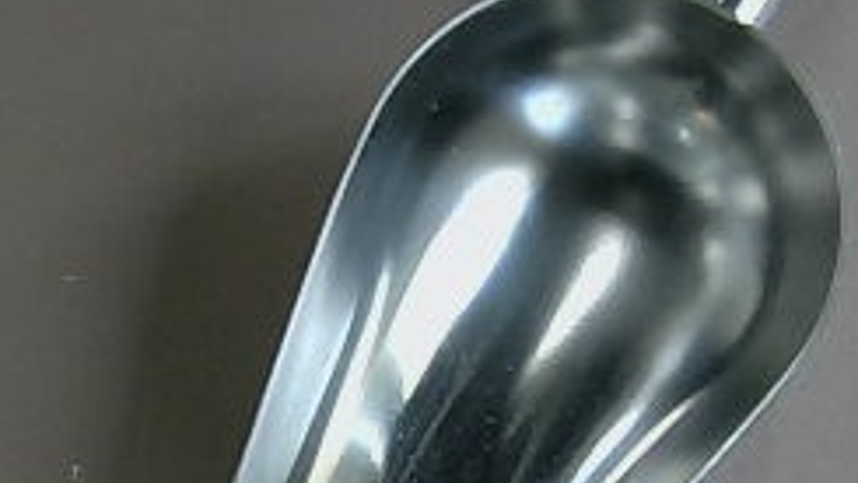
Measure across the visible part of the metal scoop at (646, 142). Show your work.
True size ≈ 9.0 cm
Edges: (413, 53), (838, 217)
Size in pixels = √((838 − 413)² + (217 − 53)²) = 456 px
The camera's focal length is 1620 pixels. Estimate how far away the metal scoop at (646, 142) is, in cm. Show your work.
Distance from the camera = focal length × true size ÷ size in pixels = 1620 × 9.0 ÷ 456 = 32.0 cm
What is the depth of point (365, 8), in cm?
36.6
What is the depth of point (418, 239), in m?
0.33
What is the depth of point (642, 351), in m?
0.33
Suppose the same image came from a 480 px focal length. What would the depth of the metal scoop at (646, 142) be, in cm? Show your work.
Distance from the camera = focal length × true size ÷ size in pixels = 480 × 9.0 ÷ 456 = 9.5 cm
